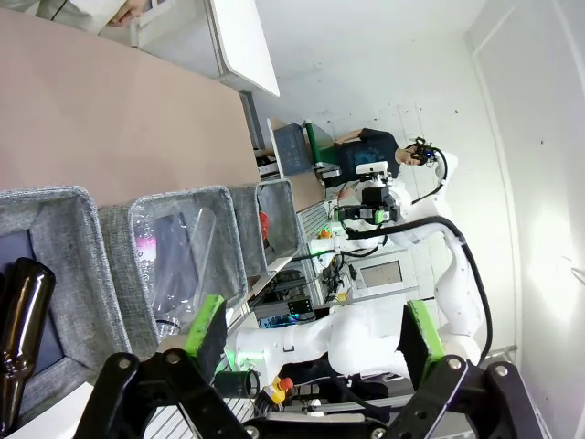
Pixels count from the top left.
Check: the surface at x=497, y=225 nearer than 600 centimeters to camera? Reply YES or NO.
YES
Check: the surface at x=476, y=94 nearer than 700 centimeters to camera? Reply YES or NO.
YES
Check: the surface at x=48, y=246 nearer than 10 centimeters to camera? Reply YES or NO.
NO
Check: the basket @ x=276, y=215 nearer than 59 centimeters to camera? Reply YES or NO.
NO
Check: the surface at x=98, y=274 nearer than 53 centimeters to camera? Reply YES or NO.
YES
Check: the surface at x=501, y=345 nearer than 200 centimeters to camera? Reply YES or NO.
NO
